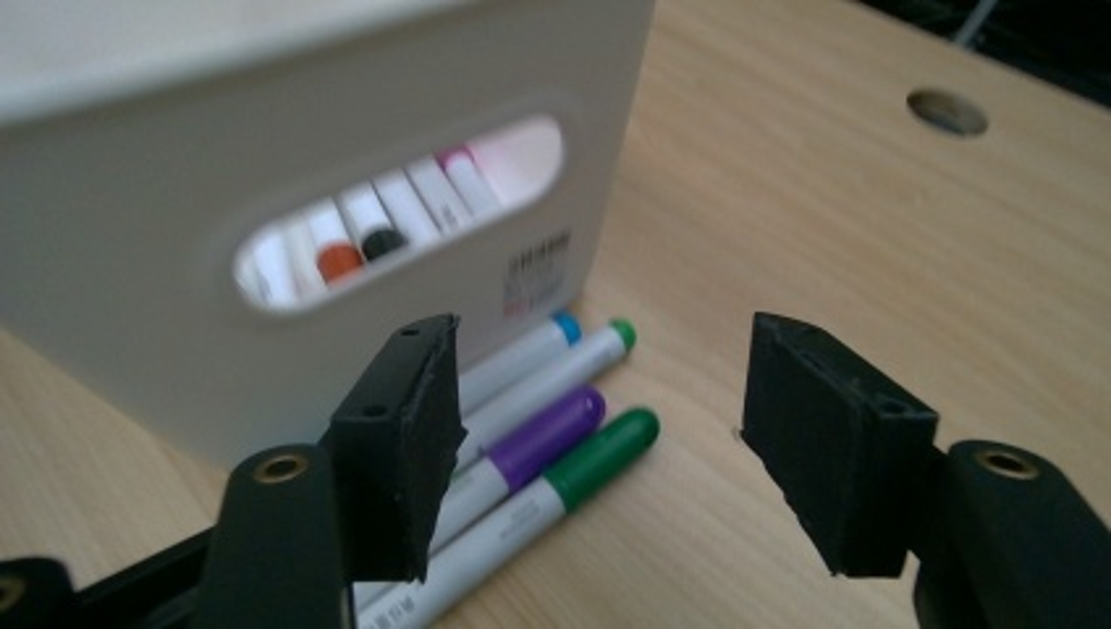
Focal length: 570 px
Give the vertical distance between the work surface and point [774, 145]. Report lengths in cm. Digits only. 0.0
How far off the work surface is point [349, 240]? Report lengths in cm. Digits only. 2.4
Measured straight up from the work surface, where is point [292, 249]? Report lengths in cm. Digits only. 2.2
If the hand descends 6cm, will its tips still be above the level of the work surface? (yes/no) Yes
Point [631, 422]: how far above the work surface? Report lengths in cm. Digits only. 1.6
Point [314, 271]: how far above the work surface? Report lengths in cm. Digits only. 2.3
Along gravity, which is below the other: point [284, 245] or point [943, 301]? point [943, 301]
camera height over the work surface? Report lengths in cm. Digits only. 19.8
